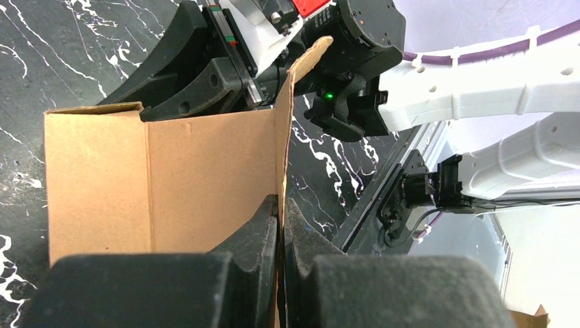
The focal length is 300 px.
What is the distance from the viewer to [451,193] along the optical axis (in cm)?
46.7

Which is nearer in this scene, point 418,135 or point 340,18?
point 340,18

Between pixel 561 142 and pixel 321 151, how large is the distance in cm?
27.6

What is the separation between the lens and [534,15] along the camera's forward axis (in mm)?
517

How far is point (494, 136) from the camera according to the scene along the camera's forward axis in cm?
69.4

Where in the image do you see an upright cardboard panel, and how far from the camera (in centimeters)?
(170, 184), 19.4 centimeters

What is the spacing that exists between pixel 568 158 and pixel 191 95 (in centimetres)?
38.5

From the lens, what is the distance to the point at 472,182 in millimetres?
431

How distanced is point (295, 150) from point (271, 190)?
268mm

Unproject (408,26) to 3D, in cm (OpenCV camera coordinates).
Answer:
(27.1, -30.6, 64.0)

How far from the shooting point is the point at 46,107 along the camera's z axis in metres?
0.248

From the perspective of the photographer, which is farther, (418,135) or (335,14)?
(418,135)

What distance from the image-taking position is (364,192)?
1.648 ft

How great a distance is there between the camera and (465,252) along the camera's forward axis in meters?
0.720

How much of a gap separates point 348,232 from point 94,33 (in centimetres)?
40.9

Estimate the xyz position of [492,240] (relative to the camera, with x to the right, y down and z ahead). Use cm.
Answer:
(59.7, 21.1, 84.2)

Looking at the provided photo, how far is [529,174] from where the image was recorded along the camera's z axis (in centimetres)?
36.1

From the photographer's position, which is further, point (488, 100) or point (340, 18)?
point (488, 100)
